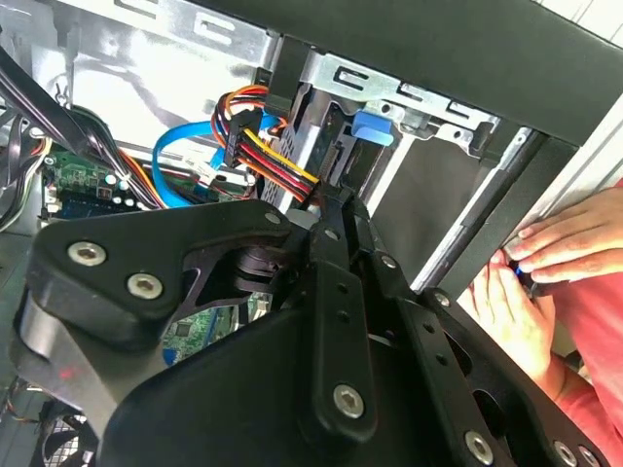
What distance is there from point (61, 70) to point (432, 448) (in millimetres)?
254

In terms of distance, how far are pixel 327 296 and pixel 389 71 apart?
84mm

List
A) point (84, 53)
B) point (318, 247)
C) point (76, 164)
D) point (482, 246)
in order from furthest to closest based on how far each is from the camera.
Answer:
point (76, 164), point (84, 53), point (482, 246), point (318, 247)

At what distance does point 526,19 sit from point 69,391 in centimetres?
16.4

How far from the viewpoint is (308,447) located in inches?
2.44

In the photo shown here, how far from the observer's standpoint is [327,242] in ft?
0.398

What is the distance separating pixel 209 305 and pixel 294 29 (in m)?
0.087

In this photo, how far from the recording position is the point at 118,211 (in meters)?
0.313

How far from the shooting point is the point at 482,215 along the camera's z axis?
0.180m

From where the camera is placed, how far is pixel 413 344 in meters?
0.087

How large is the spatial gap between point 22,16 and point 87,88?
8.3cm

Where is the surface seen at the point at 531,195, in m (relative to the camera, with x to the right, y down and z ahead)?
(0.100, -0.016, 0.173)

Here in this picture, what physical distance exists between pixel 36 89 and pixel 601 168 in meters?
0.493

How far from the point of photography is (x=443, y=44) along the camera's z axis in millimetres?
127

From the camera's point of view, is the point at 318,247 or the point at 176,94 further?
the point at 176,94

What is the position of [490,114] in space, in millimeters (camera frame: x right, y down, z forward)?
(71, -46, 150)

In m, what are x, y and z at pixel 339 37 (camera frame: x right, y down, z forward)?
(0.009, -0.061, 0.121)

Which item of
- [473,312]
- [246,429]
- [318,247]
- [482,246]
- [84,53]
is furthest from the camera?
[473,312]

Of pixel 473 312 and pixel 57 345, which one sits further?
pixel 473 312

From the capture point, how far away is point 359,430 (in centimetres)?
6.1

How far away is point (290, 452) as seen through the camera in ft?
0.197

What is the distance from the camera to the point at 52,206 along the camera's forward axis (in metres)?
0.290
